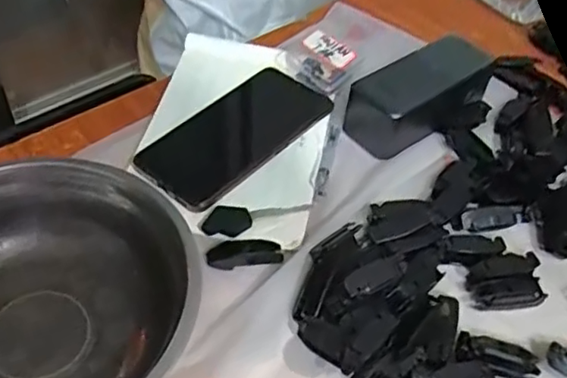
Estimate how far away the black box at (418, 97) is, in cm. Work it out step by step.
Opposite edges: (347, 135), (490, 55)
Actual size across the view ≈ 13.8 cm
Size in the image = √((490 - 347)² + (135 - 55)²) = 164 px
Focal length ≈ 600 px
Distance = focal length · actual size / size in the image = 600 · 13.8 / 164 = 50.5 cm
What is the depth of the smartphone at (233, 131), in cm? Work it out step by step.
Opposite edges: (161, 189), (299, 83)
Actual size across the view ≈ 14.4 cm
Size in the image = √((299 - 161)² + (189 - 83)²) = 174 px
Distance = focal length · actual size / size in the image = 600 · 14.4 / 174 = 49.7 cm
